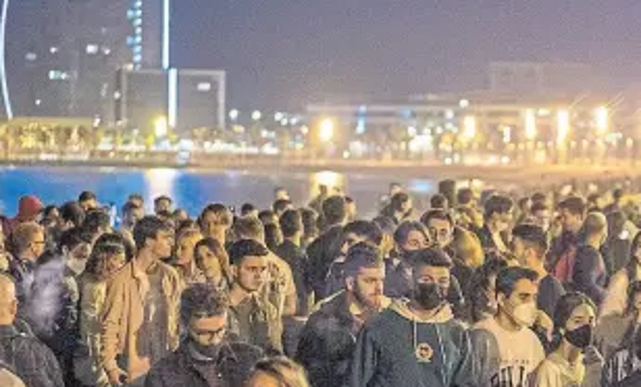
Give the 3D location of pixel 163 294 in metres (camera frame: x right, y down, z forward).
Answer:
(-0.97, 0.63, 9.27)

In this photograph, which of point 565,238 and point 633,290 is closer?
point 633,290

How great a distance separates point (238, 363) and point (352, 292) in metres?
1.44

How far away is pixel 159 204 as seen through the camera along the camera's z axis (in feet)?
50.0

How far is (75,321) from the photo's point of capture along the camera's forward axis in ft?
32.6

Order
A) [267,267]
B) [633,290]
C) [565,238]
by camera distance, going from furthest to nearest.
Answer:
1. [565,238]
2. [267,267]
3. [633,290]

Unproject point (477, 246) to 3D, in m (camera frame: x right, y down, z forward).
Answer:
(1.15, 0.39, 10.76)

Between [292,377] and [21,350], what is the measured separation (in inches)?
95.1

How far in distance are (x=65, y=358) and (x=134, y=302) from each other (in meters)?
1.13

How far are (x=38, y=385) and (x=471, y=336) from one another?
80.2 inches

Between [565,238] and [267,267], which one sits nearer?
[267,267]

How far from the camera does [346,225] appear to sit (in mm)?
11035

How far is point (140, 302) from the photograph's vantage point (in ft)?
30.2

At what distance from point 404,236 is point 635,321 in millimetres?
2740

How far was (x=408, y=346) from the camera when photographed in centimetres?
672

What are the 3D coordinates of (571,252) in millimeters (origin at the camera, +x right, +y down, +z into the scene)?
(2036, 478, 11842)

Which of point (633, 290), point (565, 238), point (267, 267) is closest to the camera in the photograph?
point (633, 290)

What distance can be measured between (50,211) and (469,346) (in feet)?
32.4

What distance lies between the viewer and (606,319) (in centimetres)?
796

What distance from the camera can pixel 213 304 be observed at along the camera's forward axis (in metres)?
6.02

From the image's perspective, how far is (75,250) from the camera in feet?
37.3

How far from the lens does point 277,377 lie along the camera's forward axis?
4383 mm
